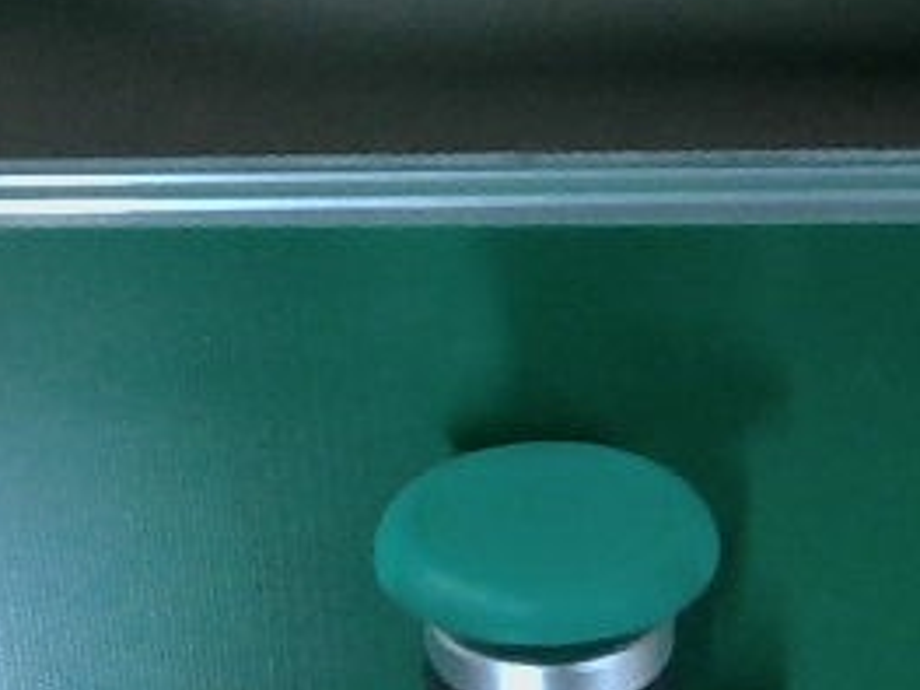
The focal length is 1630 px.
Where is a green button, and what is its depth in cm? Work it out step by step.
Pixel: (536, 544)
Edge pixels: (376, 544), (718, 544)
Apparent size = 718 − 376 = 342 px
True size ≈ 4.1 cm
Distance from the camera = focal length × true size / apparent size = 1630 × 4.1 / 342 = 19.5 cm
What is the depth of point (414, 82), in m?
0.253
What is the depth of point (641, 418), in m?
0.196
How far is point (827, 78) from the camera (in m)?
0.252
